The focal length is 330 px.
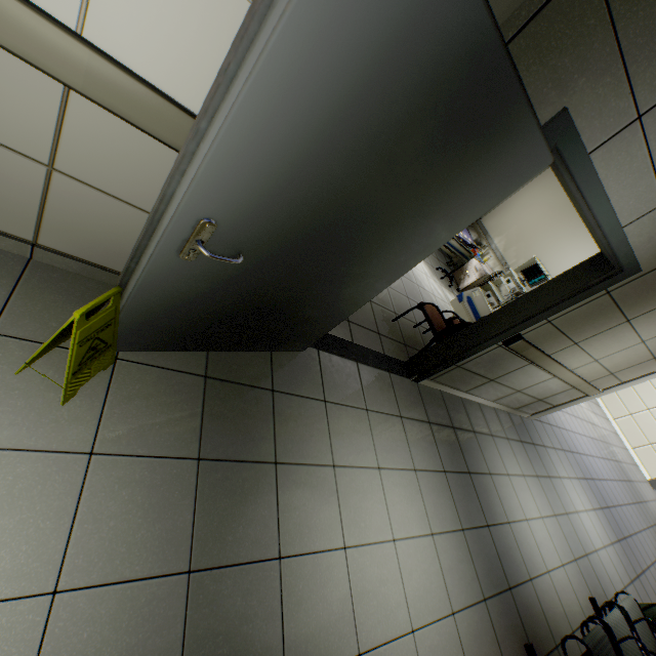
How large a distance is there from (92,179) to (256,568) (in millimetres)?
2055

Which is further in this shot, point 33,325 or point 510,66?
point 33,325

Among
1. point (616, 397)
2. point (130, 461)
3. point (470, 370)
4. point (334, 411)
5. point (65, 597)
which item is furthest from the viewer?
point (616, 397)

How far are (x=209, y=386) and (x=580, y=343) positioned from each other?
386 cm

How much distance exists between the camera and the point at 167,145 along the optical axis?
136 centimetres

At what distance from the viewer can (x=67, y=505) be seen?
4.46ft

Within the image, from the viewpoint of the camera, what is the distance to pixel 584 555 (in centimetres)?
448

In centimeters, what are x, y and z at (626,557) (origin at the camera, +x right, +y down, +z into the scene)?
(506, 388, 555)

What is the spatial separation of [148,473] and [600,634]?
3853 mm

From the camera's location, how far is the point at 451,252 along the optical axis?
7.42 meters

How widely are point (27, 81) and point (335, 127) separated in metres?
1.13

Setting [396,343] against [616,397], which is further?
[616,397]

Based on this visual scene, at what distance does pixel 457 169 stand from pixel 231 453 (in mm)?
1888

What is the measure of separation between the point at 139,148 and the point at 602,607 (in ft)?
17.9

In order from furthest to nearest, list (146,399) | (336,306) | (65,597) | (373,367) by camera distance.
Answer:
(373,367) > (336,306) > (146,399) > (65,597)

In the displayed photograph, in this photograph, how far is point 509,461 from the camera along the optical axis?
441cm

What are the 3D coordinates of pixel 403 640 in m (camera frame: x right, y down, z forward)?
(0.47, 1.95, 2.05)

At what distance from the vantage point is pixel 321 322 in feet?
7.70

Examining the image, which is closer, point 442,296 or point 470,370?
point 470,370

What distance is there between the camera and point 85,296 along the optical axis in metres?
1.84

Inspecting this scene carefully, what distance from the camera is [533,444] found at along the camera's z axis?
5.35 metres

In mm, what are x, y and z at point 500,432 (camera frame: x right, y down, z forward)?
(2485, 1497, 4719)

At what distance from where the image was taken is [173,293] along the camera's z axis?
4.91ft
